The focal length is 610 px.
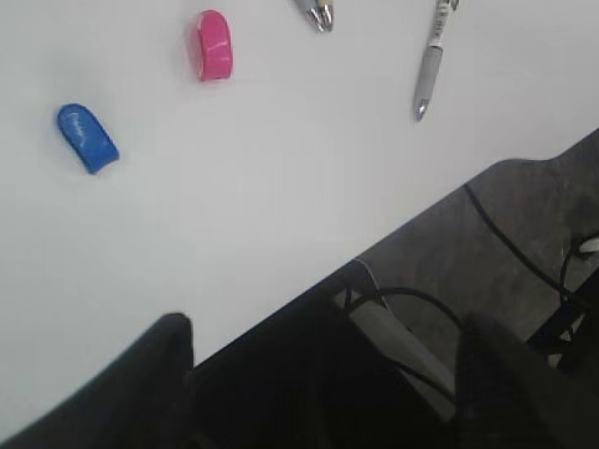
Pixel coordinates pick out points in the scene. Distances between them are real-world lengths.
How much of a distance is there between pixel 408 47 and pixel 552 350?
288 mm

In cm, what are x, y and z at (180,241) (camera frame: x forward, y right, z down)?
(37.8, -7.3, 1.0)

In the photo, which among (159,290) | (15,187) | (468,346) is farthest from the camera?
(159,290)

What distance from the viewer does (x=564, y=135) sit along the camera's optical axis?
0.485 meters

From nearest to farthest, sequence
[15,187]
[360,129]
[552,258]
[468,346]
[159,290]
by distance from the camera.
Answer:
[468,346] → [15,187] → [159,290] → [360,129] → [552,258]

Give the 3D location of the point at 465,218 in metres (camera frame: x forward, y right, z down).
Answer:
(1.278, 0.350, -0.012)

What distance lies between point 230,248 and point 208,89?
0.101 metres

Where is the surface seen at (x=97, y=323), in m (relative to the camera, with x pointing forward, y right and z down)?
(0.362, -0.117, 0.057)

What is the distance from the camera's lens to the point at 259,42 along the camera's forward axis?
0.393m

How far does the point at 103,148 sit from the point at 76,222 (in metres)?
0.054

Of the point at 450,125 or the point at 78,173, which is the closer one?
the point at 78,173

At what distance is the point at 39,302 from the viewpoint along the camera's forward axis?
13.81 inches

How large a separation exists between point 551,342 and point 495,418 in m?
0.476

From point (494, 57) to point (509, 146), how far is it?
0.069 m

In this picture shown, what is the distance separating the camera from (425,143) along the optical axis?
1.440 feet

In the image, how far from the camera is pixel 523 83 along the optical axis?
469mm

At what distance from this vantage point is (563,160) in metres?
1.366

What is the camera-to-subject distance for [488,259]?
130.1 cm

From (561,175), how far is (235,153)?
1.164 metres

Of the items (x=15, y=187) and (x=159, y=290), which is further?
(x=159, y=290)

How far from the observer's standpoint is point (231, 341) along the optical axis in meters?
0.391

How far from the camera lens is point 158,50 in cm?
37.0
